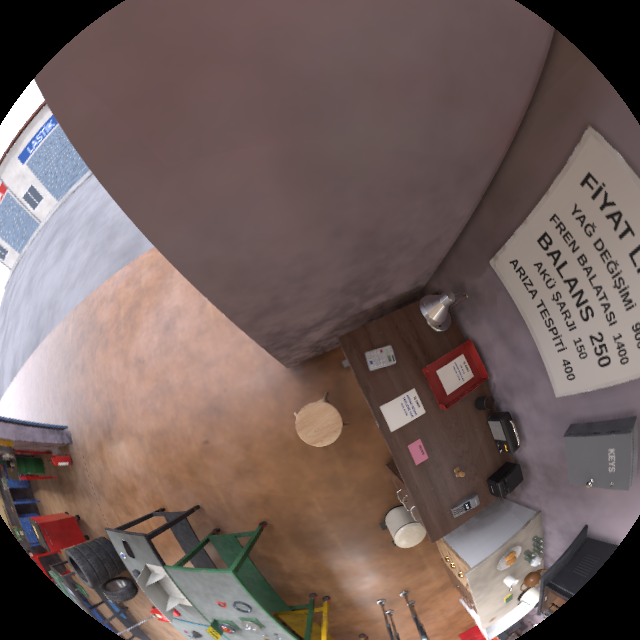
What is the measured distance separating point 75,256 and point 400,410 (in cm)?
654.7

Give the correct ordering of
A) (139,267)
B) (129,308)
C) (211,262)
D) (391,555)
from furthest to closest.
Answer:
(139,267)
(129,308)
(391,555)
(211,262)

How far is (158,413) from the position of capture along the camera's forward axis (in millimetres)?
1730

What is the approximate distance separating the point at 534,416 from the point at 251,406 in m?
1.99

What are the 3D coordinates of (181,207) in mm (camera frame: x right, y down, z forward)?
(-257, -209, 328)

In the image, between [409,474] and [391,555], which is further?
[391,555]

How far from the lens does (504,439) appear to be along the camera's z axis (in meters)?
0.81

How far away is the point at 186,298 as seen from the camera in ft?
7.10

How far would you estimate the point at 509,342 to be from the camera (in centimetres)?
81.5

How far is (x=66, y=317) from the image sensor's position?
2.24m

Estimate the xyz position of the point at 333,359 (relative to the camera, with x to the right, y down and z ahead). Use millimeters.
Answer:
(114, 332, 1879)

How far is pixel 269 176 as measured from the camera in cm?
36.0

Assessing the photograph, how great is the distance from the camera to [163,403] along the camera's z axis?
1768 mm

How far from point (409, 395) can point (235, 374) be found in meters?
1.45

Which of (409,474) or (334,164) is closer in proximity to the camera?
(334,164)

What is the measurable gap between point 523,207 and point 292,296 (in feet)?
3.10

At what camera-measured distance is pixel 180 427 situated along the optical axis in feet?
5.53

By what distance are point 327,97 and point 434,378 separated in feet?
4.05

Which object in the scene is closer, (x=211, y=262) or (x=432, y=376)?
(x=211, y=262)

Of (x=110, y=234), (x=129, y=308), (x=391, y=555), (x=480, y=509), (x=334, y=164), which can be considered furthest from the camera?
(x=110, y=234)

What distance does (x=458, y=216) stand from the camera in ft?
2.45

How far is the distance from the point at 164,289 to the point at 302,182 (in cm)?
257.6

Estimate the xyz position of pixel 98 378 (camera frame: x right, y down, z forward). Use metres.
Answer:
(-2.883, 0.762, 1.855)
